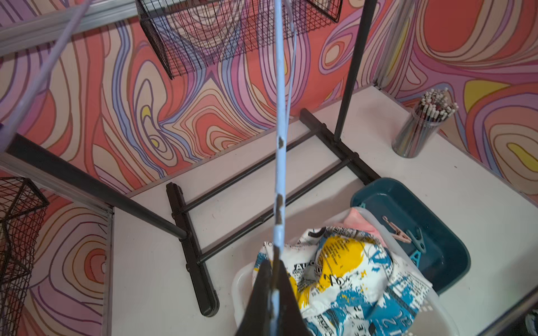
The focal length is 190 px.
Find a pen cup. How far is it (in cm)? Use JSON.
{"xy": [419, 131], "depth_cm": 53.5}
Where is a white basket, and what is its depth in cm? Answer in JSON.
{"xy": [241, 282], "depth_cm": 39.2}
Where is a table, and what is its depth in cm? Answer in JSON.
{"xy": [151, 262], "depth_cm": 53.1}
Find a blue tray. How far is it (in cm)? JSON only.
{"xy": [393, 197], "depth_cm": 53.0}
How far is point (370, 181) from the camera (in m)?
0.56
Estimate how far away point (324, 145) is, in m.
0.68
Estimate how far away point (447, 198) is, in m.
0.53
